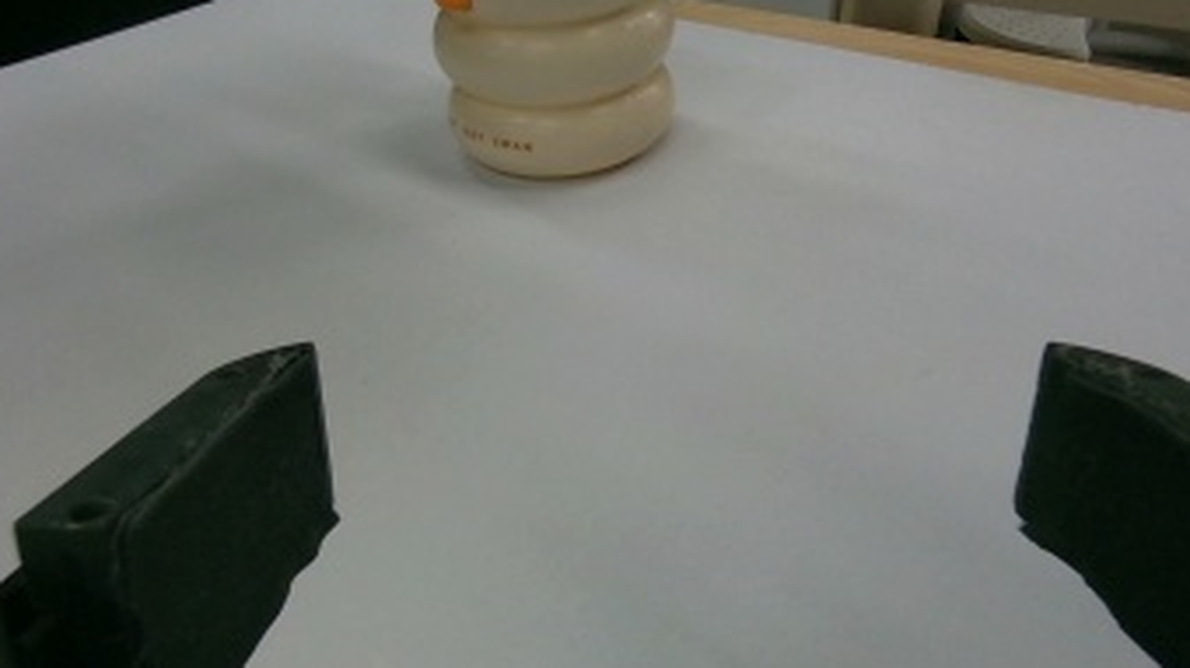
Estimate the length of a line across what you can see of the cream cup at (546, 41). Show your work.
Physical span ≈ 9.5 cm
Edge pixels: (435, 41), (670, 41)
Span in the image = 670 - 435 = 235 px
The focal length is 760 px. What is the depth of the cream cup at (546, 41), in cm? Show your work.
Depth = focal length * physical span / span in the image = 760 * 9.5 / 235 = 30.7 cm
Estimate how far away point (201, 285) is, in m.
0.287
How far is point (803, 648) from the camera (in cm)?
16.3
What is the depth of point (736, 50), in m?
0.433
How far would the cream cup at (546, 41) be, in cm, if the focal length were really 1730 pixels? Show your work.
Depth = focal length * physical span / span in the image = 1730 * 9.5 / 235 = 69.9 cm
